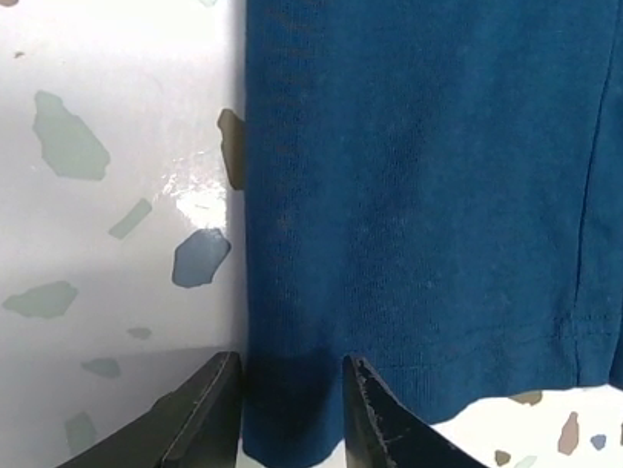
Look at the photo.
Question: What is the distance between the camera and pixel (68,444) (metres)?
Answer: about 0.137m

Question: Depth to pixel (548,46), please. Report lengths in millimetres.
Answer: about 167mm

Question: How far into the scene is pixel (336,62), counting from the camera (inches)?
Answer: about 5.4in

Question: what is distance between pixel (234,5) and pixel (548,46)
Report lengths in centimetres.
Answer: about 9.1cm

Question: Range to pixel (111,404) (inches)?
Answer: about 5.5in

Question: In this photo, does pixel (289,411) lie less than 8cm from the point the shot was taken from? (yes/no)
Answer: no

